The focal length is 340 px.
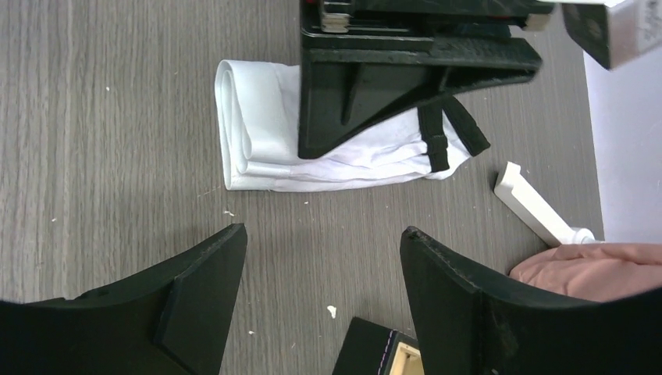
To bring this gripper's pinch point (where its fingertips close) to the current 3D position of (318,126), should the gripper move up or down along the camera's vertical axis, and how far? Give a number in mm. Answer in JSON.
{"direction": "up", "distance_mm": 52}

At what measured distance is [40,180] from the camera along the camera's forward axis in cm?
16.9

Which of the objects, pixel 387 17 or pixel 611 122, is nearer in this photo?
pixel 387 17

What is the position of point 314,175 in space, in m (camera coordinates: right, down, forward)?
(-0.008, -0.011, 0.238)

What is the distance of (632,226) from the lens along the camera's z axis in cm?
50.9

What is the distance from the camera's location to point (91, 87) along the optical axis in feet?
0.608

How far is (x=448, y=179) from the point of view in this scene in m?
0.337

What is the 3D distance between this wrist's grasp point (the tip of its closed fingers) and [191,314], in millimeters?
68

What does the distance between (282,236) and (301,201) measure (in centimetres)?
3.0

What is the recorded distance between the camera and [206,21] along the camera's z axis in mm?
224

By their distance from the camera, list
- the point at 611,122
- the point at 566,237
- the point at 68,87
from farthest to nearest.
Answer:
the point at 611,122 > the point at 566,237 > the point at 68,87

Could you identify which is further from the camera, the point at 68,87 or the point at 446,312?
the point at 68,87

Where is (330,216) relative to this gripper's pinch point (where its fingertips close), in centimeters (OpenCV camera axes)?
(0.6, 0.1, 11.0)

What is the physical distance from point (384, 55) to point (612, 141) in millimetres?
589

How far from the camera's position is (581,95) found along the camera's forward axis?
53.3 cm

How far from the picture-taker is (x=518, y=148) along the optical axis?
0.414 meters

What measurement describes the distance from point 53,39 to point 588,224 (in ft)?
2.083

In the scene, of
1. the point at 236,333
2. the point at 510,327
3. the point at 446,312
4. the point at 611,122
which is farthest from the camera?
the point at 611,122

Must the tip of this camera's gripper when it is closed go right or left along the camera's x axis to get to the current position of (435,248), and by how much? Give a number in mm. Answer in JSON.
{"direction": "right", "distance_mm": 39}

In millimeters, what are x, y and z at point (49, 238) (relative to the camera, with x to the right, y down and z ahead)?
(-140, 24, 169)

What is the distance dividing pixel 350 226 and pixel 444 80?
0.477 ft

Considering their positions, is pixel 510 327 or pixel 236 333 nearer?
pixel 510 327

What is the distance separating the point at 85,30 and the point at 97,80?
0.029 meters

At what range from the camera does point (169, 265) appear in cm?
9.6

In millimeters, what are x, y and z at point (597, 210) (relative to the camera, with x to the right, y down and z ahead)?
(421, 29, 519)

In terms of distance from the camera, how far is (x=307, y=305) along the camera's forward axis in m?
0.241
